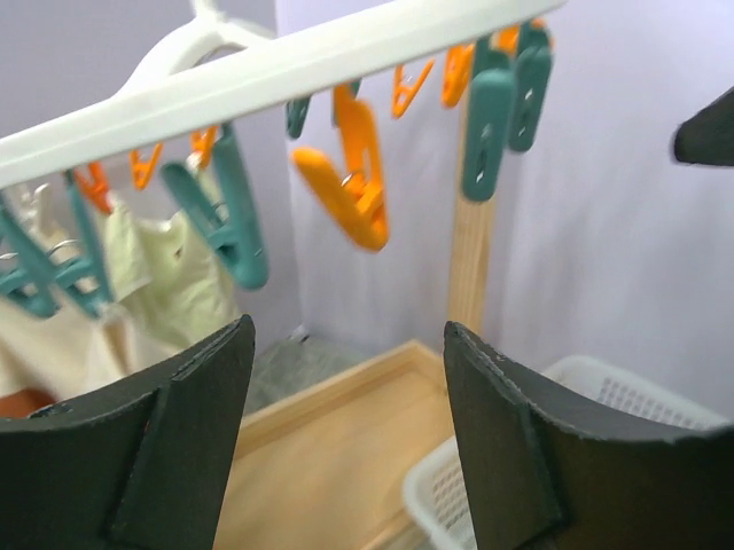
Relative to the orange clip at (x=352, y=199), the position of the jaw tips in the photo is lower.
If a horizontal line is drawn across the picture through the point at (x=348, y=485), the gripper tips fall above it.
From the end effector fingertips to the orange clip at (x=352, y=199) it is 4.4 centimeters.
